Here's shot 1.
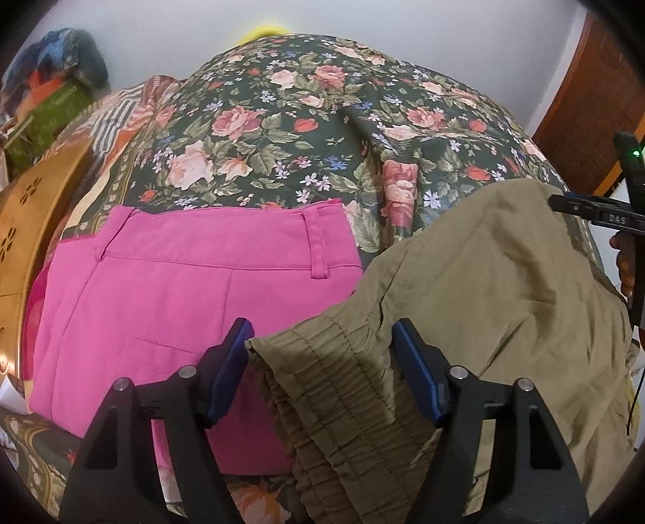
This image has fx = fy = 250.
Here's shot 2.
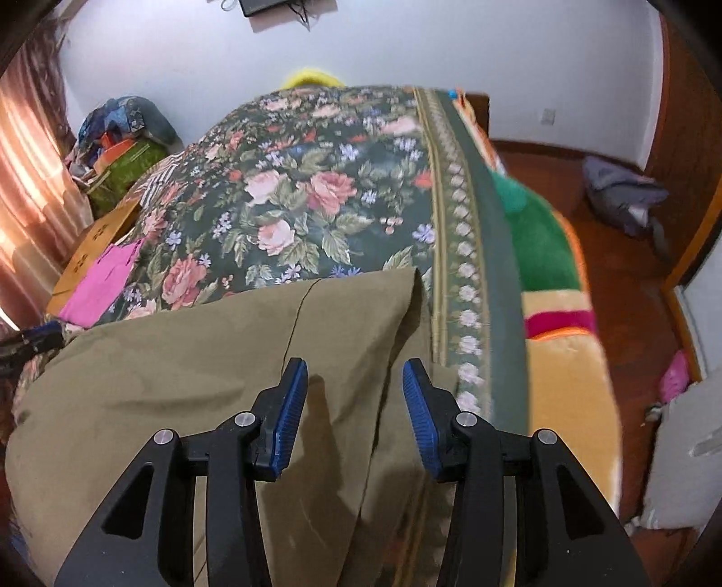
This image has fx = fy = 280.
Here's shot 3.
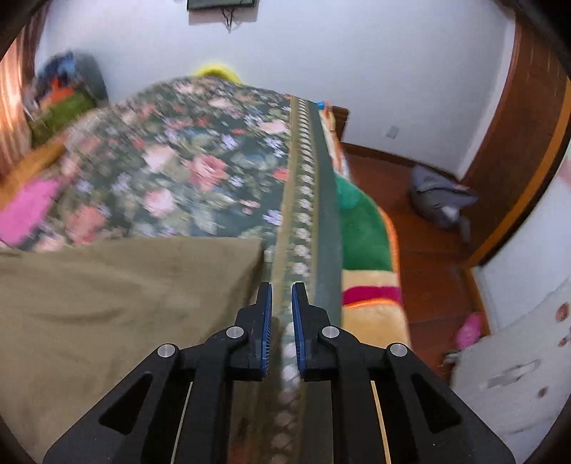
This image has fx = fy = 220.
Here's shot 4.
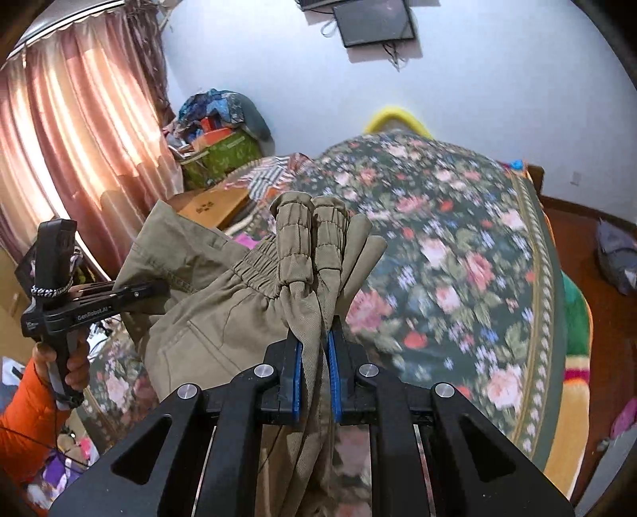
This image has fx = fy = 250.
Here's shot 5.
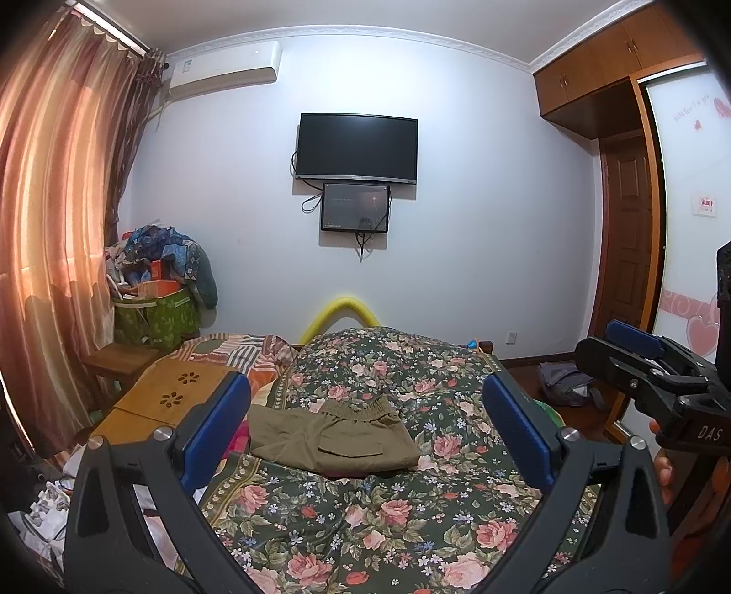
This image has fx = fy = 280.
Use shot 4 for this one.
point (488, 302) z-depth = 25.5 centimeters.
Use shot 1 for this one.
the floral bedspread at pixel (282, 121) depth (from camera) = 24.1 centimeters.
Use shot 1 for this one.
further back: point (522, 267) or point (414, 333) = Point (522, 267).
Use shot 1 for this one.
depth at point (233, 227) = 14.7 centimeters.
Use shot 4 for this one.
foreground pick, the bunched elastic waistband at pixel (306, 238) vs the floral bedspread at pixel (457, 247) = The bunched elastic waistband.
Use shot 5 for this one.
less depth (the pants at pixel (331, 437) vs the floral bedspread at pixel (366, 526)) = The floral bedspread.
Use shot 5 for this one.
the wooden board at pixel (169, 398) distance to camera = 63.2 centimeters.
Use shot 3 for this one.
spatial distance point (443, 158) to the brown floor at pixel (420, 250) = 113.0 centimeters.
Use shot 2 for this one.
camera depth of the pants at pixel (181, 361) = 16.3 centimeters.
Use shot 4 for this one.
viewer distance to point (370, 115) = 123.7 centimeters.
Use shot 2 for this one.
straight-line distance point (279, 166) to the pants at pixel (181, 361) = 21.8 centimeters.
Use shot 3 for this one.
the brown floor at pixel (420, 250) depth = 97.3 centimeters.
